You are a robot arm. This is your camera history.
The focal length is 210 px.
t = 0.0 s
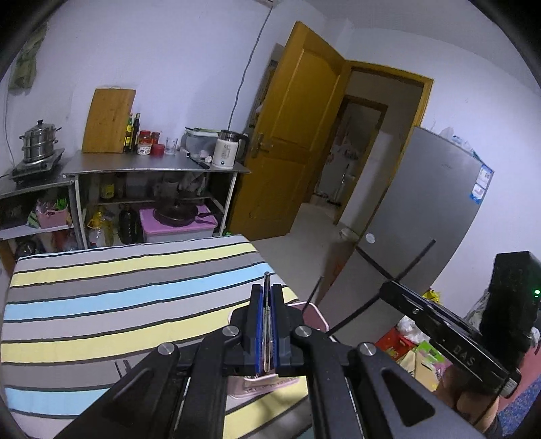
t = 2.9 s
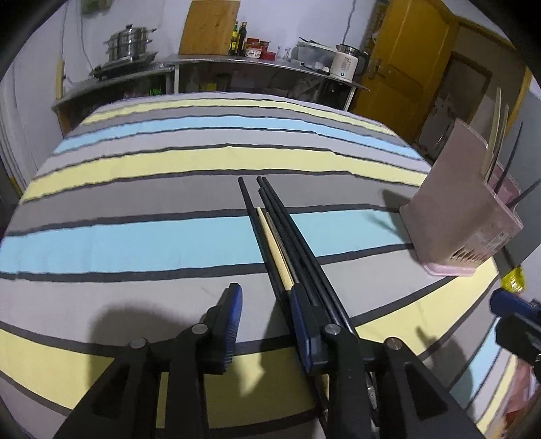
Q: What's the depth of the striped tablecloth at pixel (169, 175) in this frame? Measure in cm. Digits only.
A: 17.9
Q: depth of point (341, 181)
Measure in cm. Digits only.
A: 22.0
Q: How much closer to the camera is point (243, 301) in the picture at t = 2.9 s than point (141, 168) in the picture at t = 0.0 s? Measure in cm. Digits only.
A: 79.6
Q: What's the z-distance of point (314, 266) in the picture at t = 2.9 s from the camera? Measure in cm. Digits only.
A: 14.6
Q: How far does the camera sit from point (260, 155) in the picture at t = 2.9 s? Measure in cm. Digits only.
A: 22.2
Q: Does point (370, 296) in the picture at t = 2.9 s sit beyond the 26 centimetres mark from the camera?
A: nope
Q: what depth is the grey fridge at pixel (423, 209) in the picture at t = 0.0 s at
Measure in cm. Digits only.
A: 80.0
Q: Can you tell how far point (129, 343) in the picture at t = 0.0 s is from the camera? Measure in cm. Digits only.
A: 27.8
